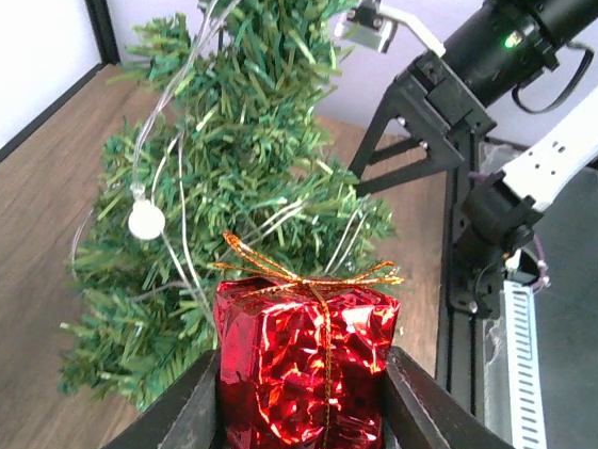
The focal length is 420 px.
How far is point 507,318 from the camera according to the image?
0.57m

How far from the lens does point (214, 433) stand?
0.08 m

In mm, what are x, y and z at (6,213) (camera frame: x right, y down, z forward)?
(-423, -15, 598)

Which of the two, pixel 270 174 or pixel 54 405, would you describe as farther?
pixel 54 405

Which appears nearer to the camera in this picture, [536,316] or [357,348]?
[357,348]

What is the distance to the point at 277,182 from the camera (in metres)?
0.22

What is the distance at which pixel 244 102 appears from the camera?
170mm

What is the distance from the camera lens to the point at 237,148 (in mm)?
194

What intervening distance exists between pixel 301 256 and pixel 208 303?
0.06 metres

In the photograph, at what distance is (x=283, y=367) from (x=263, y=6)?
0.12 m

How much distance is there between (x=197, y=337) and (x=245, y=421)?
0.13 metres

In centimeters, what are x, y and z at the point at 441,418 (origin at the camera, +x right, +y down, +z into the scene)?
(2.1, 2.8, 6.1)

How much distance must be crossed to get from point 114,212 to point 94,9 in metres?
0.80

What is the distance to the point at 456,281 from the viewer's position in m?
0.59

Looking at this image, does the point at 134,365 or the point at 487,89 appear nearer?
the point at 134,365

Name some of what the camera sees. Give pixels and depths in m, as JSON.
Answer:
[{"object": "red foil gift box", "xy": [306, 372], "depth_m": 0.077}]

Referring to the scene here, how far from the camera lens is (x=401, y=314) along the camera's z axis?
0.56 meters

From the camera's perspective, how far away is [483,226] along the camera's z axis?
0.53 m
